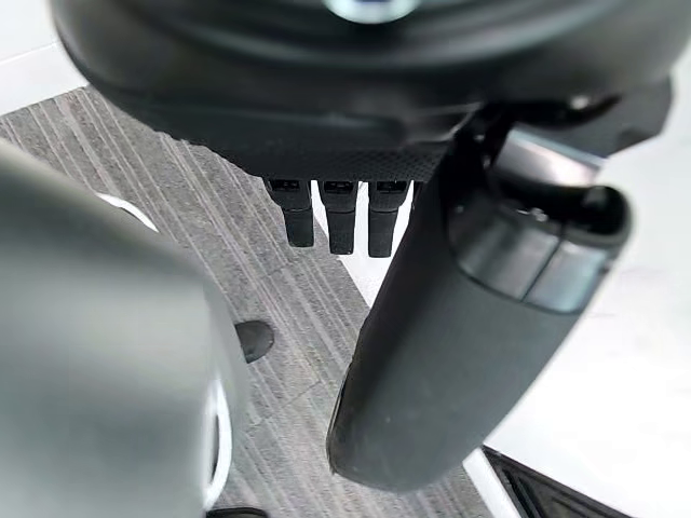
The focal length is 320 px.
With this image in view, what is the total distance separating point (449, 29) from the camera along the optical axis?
39mm

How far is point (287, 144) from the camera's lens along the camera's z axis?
6.2 centimetres

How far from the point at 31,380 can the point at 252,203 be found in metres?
0.550

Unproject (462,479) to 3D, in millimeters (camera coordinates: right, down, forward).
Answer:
(189, 386, 605)

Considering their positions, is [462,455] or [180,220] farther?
[180,220]

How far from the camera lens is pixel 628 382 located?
0.728 feet

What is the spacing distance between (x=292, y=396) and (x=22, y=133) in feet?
2.030

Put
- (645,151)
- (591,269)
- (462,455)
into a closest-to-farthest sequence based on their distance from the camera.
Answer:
(591,269), (462,455), (645,151)

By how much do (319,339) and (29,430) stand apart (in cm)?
51.4

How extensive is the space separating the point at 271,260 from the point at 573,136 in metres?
0.569

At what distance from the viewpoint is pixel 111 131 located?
544mm

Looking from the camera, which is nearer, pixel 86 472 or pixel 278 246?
pixel 86 472

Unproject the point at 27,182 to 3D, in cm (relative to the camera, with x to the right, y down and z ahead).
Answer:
(-9.6, -2.6, 9.0)

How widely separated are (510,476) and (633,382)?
0.336m

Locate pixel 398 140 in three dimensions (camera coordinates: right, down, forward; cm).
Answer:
(0.7, -2.4, 5.7)

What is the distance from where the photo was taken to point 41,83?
46.4 centimetres

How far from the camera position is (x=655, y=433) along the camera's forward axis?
8.76 inches

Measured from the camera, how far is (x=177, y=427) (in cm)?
10.7

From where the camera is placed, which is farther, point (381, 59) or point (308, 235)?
point (308, 235)

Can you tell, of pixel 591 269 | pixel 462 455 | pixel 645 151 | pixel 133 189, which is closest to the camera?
pixel 591 269

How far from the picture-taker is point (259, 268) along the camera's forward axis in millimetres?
571

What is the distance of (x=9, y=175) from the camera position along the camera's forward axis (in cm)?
8.7

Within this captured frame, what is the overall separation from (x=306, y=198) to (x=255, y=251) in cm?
48.2
